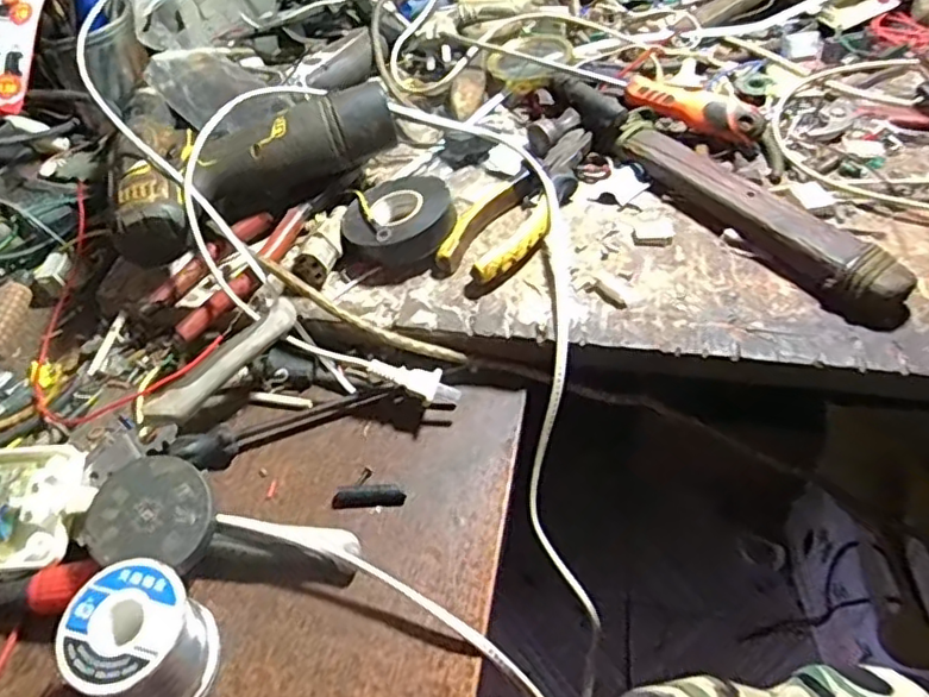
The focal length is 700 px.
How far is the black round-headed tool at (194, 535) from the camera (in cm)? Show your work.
Opposite edges: (88, 506), (360, 551)
Actual size across the line of sight ≈ 13.6 cm
Size in the image = √((360 − 88)² + (551 − 506)²) = 276 px
Depth = focal length × actual size / size in the image = 700 × 13.6 / 276 = 34.5 cm
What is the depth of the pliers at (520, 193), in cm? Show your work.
Opposite edges: (436, 271), (591, 146)
Actual size across the line of sight ≈ 13.4 cm
Size in the image = √((591 − 436)² + (271 − 146)²) = 199 px
Depth = focal length × actual size / size in the image = 700 × 13.4 / 199 = 47.1 cm
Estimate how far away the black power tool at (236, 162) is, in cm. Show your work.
Opposite edges: (111, 221), (386, 94)
Actual size across the line of sight ≈ 22.1 cm
Size in the image = √((386 − 111)² + (221 − 94)²) = 303 px
Depth = focal length × actual size / size in the image = 700 × 22.1 / 303 = 51.1 cm
